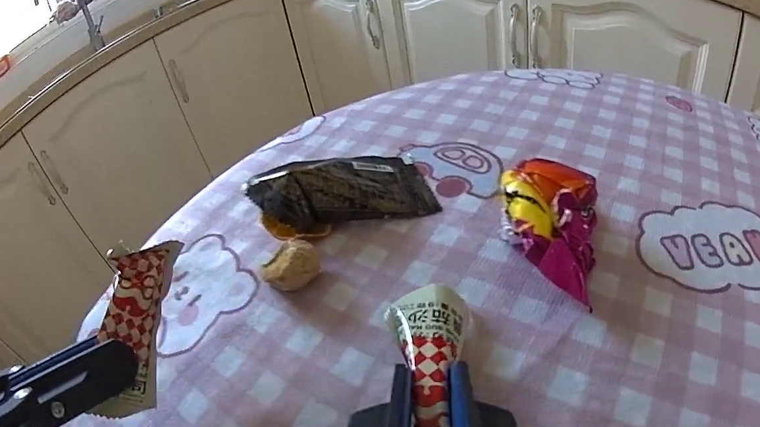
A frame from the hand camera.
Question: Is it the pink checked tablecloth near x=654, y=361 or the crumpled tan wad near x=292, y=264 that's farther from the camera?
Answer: The crumpled tan wad

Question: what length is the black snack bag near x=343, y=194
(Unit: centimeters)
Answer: 8.6 cm

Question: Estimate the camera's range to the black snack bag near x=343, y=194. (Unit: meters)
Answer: 0.184 m

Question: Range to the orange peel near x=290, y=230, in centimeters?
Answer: 18.8 cm

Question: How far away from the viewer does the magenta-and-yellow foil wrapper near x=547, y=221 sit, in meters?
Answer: 0.143 m

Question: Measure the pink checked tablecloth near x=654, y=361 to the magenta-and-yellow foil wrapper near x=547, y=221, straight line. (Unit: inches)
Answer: 2.6 in

